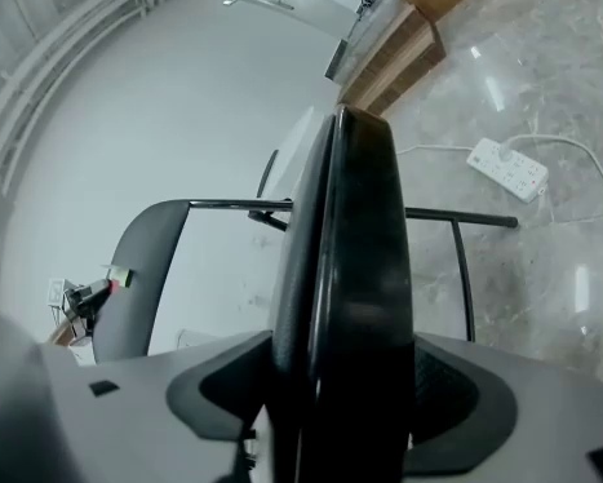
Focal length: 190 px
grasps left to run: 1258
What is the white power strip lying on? It's lying on the shiny grey floor.
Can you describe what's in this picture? A fisheye wrist view shows a gripper around a black padded part with a glossy side, with a black tube-framed chair, a pale wall and a power strip on the floor behind it.
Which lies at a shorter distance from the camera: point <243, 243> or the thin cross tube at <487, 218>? the thin cross tube at <487, 218>
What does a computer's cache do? It keeps recently or often used data close by so it can be read faster.
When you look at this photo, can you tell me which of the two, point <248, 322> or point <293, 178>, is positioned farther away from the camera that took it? point <248, 322>
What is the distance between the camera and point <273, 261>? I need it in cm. about 128 cm
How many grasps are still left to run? 1258 grasps
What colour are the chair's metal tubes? The tubes are black.
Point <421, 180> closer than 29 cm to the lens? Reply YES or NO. NO
